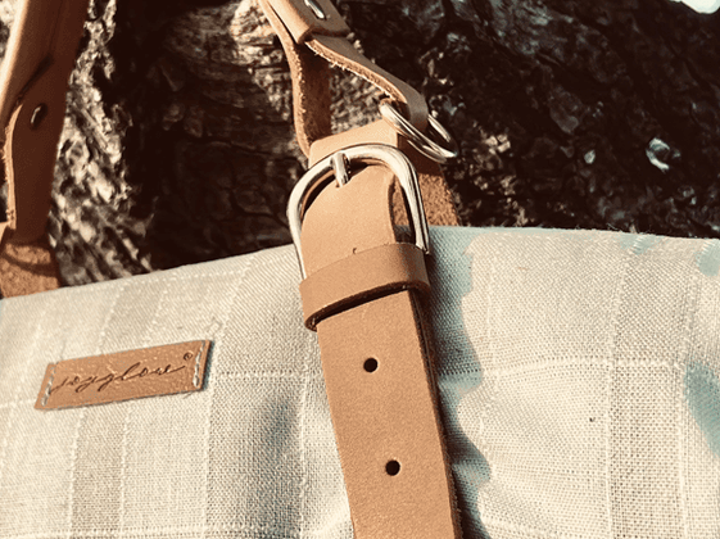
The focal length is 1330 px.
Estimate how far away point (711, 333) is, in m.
0.34
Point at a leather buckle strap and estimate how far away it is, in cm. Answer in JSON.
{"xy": [417, 513], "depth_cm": 35.2}
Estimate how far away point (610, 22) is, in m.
0.50
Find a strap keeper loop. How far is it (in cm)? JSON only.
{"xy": [362, 280], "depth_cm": 37.3}
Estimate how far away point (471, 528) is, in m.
0.36
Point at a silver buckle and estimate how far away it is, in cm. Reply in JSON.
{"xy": [340, 176], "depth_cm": 39.9}
